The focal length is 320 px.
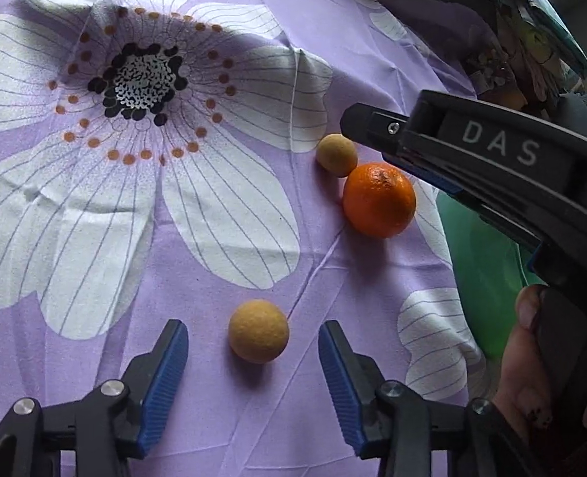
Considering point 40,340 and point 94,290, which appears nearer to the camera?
point 40,340

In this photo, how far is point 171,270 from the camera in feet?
0.414

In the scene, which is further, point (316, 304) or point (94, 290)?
point (316, 304)

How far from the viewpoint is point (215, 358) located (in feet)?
0.403

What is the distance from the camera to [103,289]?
104 millimetres

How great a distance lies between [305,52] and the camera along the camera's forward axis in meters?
0.182

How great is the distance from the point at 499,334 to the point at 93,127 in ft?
0.903

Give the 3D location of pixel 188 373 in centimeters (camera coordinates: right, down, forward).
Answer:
(-4.1, 5.4, 11.4)

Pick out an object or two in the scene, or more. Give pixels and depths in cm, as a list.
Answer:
- yellow ball (258, 331): 11.9 cm

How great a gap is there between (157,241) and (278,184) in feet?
0.250

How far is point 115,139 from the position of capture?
0.128m

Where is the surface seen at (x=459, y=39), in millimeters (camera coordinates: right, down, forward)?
(348, -399, 480)

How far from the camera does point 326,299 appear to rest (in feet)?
0.545

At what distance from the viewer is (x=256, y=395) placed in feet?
0.410

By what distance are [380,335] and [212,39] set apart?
197 mm

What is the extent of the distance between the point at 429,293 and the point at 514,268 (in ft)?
0.197

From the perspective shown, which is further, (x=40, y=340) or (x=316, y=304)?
(x=316, y=304)

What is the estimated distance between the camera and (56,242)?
0.097m
